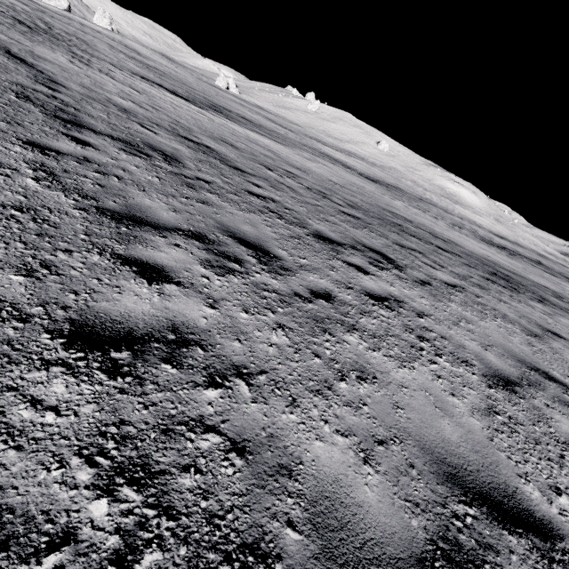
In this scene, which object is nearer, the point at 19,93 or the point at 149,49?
the point at 19,93

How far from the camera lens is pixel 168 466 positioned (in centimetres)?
161

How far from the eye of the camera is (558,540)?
233cm

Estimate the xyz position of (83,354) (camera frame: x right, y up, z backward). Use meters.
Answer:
(-1.37, -0.48, -1.94)

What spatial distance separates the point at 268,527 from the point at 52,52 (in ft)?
62.4

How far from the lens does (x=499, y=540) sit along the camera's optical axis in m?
2.11

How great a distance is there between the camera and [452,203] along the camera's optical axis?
2410 inches

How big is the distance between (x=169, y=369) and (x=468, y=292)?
840 centimetres

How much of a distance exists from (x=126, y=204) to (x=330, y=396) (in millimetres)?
3674

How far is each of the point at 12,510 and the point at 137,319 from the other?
4.40 feet

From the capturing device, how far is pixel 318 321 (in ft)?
11.7

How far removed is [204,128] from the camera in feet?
42.3

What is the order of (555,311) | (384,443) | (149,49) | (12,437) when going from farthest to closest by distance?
(149,49), (555,311), (384,443), (12,437)

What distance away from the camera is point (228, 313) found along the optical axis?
9.72 ft

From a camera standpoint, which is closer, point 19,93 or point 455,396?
point 455,396

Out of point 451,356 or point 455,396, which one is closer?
point 455,396

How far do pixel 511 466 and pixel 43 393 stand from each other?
4021 mm

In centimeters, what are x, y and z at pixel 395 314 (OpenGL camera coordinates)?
(183, -49, -471)

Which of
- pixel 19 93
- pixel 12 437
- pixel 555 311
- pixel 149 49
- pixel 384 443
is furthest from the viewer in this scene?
pixel 149 49

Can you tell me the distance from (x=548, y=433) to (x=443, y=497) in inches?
101

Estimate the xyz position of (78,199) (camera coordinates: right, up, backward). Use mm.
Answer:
(-2569, 1060, -3551)

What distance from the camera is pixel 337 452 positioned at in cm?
215

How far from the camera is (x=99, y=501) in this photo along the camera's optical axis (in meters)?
1.37
